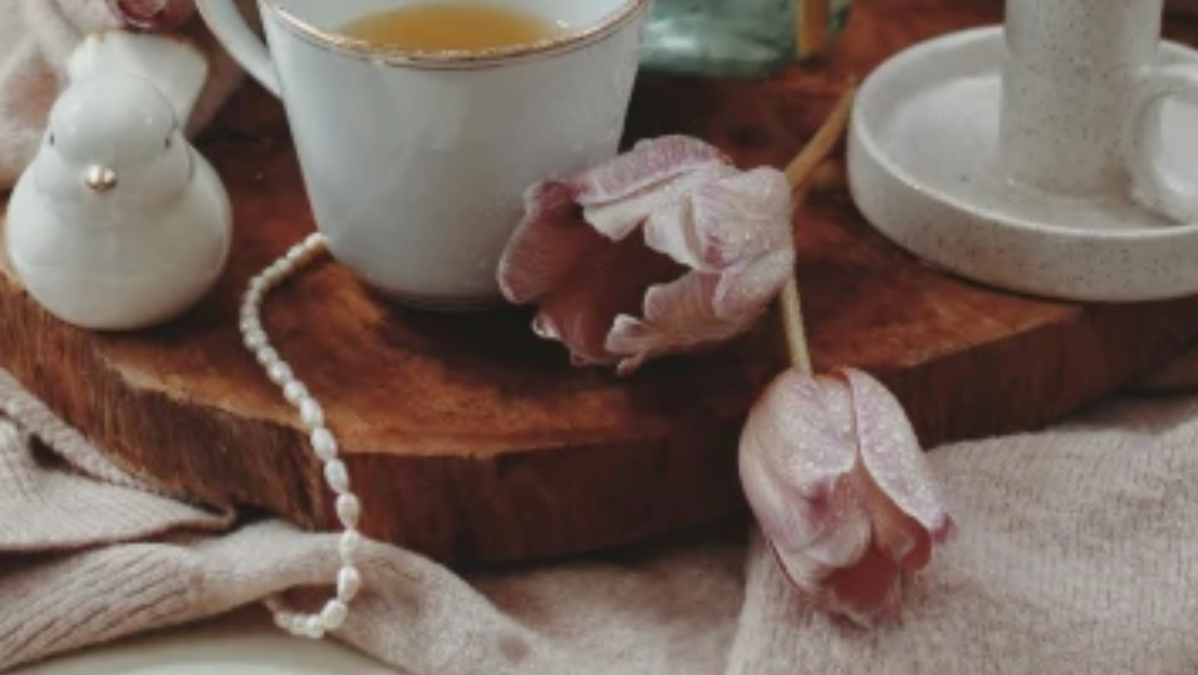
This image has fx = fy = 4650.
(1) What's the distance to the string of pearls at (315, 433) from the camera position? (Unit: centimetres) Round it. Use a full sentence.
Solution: The camera sees the string of pearls at (315, 433) at a depth of 100 centimetres.
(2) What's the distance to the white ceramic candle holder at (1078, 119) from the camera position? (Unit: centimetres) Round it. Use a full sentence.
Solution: The camera sees the white ceramic candle holder at (1078, 119) at a depth of 107 centimetres.
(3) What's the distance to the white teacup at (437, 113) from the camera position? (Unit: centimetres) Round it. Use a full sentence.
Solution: The camera sees the white teacup at (437, 113) at a depth of 100 centimetres.
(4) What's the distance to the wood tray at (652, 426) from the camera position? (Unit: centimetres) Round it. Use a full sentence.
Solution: The camera sees the wood tray at (652, 426) at a depth of 101 centimetres.
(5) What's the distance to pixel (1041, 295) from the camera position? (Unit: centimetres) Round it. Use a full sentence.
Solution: The camera sees pixel (1041, 295) at a depth of 105 centimetres.
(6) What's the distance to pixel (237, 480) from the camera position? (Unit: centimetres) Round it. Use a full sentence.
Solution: The camera sees pixel (237, 480) at a depth of 102 centimetres.
